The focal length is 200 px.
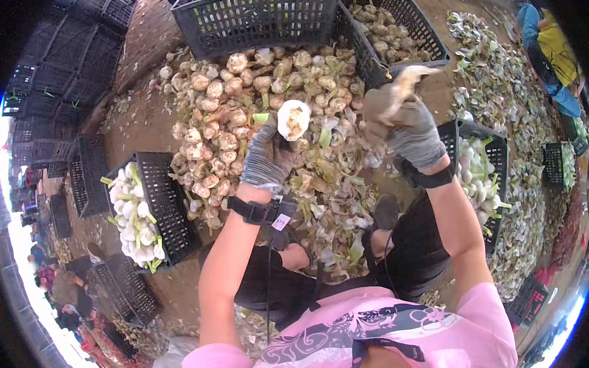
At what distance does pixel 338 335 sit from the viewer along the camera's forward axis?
20.7 centimetres

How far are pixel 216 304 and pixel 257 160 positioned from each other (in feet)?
0.779

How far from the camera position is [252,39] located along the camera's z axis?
547 mm

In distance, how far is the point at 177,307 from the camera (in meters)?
0.953

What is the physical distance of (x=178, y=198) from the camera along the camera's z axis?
75.5cm

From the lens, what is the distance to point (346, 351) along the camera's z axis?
0.619ft

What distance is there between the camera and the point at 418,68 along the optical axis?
0.484ft

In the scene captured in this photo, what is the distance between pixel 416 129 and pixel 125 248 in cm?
97.4

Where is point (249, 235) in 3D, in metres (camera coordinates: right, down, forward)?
(-0.073, 0.084, 0.313)

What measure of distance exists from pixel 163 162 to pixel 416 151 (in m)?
0.854

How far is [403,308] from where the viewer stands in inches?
9.27

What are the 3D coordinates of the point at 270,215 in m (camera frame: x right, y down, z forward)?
(-0.038, 0.051, 0.322)

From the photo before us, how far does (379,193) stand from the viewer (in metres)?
0.697

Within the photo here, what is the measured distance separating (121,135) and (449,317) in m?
1.465

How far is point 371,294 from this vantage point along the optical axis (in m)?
0.401

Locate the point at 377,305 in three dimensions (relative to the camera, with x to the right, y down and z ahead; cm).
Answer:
(13.3, 19.5, 26.1)

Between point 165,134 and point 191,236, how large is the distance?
48.0 centimetres

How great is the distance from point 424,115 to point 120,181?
36.69 inches
